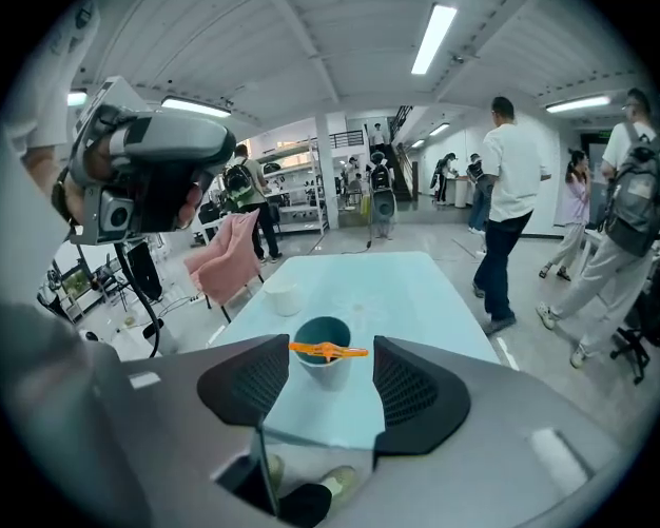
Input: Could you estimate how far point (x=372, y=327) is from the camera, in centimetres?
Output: 34.7 centimetres.
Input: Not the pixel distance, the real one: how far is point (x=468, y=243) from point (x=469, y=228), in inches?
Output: 32.4 inches.
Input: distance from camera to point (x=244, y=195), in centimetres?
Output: 188.8 centimetres.
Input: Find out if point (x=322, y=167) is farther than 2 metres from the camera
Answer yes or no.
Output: Yes.
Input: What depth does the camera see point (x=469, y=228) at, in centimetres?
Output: 251.4 centimetres.
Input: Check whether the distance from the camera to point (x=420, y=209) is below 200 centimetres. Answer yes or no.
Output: No.
